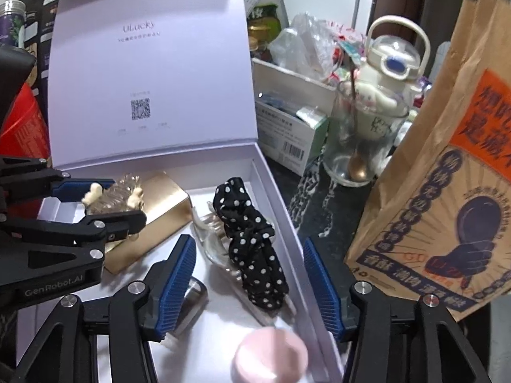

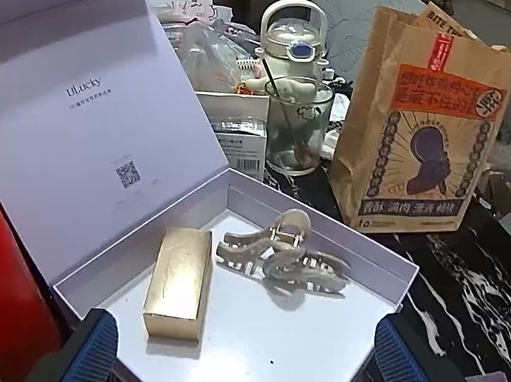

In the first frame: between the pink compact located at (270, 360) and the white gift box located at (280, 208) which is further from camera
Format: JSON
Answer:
{"estimate": "white gift box"}
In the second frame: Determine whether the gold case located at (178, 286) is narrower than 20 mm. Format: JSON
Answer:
{"estimate": false}
